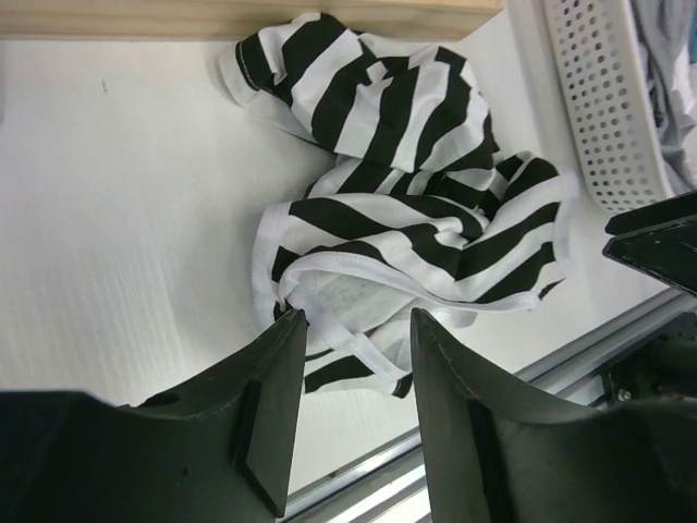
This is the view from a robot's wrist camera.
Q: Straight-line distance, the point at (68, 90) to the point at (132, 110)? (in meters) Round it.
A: 0.03m
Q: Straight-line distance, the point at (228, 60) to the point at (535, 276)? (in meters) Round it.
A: 0.26m
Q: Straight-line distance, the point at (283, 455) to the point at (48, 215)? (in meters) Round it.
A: 0.20m
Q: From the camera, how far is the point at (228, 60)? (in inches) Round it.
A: 10in
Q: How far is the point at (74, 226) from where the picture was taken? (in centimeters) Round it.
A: 23cm
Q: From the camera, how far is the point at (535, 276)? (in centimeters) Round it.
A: 32cm
